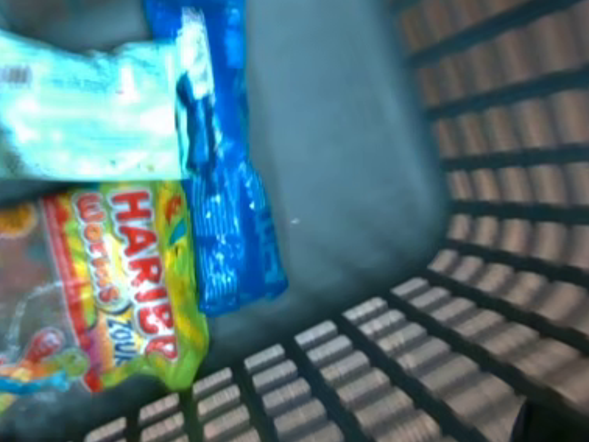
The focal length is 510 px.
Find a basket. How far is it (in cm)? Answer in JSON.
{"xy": [446, 263], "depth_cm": 34.8}
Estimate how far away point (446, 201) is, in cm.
36.3
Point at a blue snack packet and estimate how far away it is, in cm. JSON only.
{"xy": [193, 14], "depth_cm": 30.1}
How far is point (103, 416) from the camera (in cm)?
32.7
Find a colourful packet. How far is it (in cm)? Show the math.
Location: (38, 293)
Endpoints: (21, 206), (51, 394)
Size in pixels = sqrt((51 - 21)^2 + (394 - 206)^2) = 190 px
Actual size ≈ 11.4 cm
Depth = focal length * actual size / size in pixels = 510 * 11.4 / 190 = 30.6 cm
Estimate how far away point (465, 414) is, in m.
0.228
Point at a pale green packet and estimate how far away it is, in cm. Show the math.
Location: (75, 111)
Endpoints: (74, 53), (74, 179)
Size in pixels = 179 - 53 = 126 px
Actual size ≈ 7.4 cm
Depth = focal length * actual size / size in pixels = 510 * 7.4 / 126 = 30.0 cm
